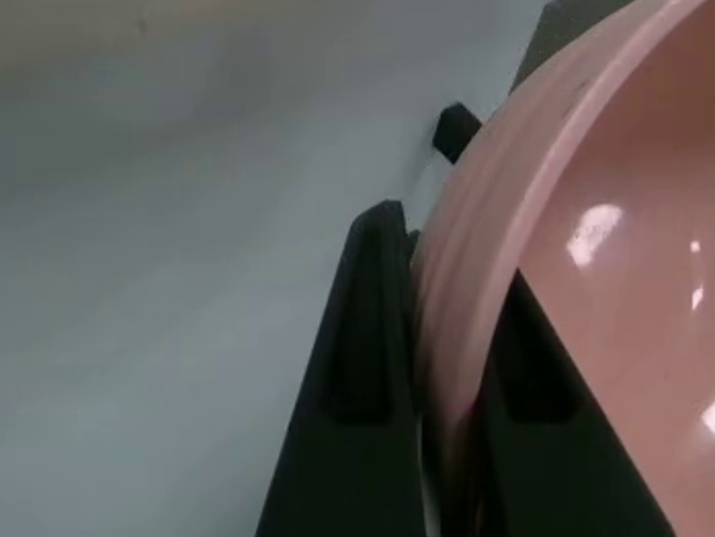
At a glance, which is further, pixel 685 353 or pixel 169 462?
pixel 169 462

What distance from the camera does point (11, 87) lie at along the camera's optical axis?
0.536ft

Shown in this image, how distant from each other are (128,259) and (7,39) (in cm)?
10.5

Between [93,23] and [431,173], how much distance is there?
20.6cm

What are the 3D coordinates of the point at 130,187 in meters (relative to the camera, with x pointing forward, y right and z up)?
(0.213, -0.072, 0.025)

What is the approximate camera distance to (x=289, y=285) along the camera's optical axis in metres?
0.324

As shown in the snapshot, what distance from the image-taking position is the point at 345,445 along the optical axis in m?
0.074

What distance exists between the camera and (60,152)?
18.7 cm

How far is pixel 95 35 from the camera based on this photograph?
0.511ft

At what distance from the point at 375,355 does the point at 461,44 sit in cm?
21.3

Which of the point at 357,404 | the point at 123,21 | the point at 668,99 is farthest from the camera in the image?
the point at 123,21

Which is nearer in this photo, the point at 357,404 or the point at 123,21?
the point at 357,404

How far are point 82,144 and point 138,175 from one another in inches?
0.95

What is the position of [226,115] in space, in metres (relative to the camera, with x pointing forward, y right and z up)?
(0.217, -0.042, 0.049)

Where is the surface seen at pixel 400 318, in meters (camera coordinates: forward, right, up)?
(0.089, 0.006, -0.007)

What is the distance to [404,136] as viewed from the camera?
29.2cm

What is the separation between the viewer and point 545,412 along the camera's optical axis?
0.080 metres

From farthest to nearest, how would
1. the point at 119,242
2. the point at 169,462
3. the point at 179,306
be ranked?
the point at 169,462 → the point at 179,306 → the point at 119,242

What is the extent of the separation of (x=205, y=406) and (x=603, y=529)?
0.323 meters

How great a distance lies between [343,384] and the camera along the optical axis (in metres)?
0.083

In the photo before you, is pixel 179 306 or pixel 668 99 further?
pixel 179 306

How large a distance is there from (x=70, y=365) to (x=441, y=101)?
0.185 metres

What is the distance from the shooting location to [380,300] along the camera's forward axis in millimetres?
93
